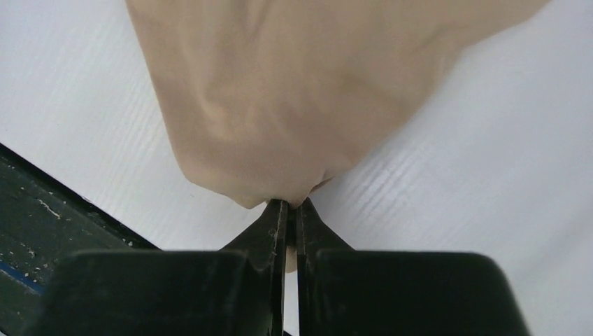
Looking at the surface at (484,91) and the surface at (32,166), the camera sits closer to the surface at (484,91).
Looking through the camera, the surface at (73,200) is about 17.2 cm away.
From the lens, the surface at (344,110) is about 13.8 cm away.
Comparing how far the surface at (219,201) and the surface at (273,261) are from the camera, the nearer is the surface at (273,261).
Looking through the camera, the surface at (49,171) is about 16.8 cm away.
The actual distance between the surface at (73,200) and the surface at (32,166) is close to 2.9 cm.
